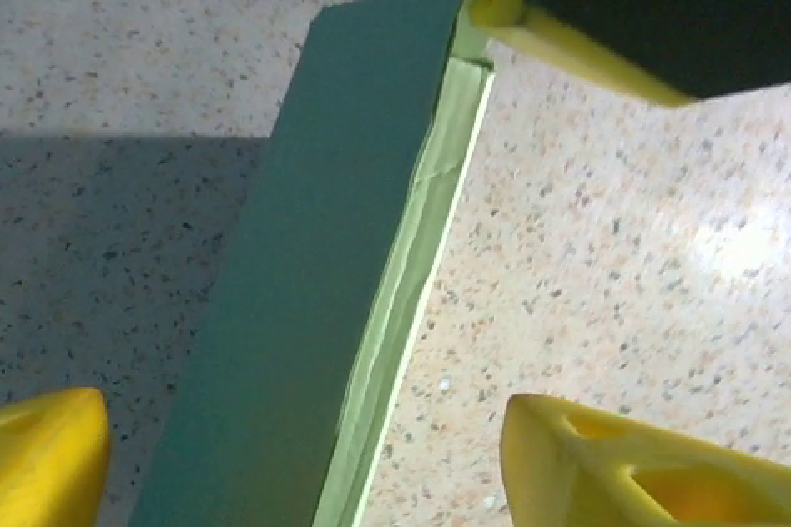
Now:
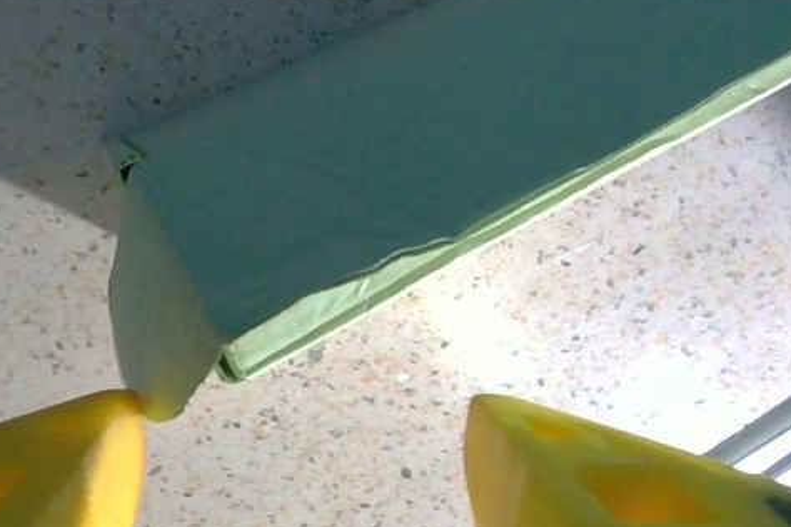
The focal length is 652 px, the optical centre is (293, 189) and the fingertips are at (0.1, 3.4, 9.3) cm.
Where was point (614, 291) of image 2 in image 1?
[625, 278]
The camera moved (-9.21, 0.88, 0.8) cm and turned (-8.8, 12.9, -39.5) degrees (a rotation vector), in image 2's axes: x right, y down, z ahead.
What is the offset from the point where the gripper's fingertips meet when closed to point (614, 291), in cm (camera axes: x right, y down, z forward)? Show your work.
Match in image 1: (625, 278)
Lens distortion: small
With the camera's turn undone = (625, 278) rotated by (8.8, -12.9, 39.5) degrees = (375, 308)
Parallax in x = 375 − 614 = -239 px
Pixels from centre = 375 − 293 = 82 px
Depth = (focal length × move right − pixels from centre × move ahead) / parallax = (652 × (-9.21) − 82 × 0.8) / (-239) = (-6004.92 − 65.6) / (-239) = -6070.52 / (-239) = 25.4 cm
Right of the camera = (x − centre x) × depth / focal length = (614 − 293) × 25.4 / 652 = 12.5 cm
Down from the camera = (y − centre y) × depth / focal length = (291 − 189) × 25.4 / 652 = 4.0 cm
From the fingertips = (right, down, depth) − fingertips = (12.5, 4.0, 25.4) − (0.1, 3.4, 9.3) = (12.4, 0.6, 16.1) cm
Between the fingers? no
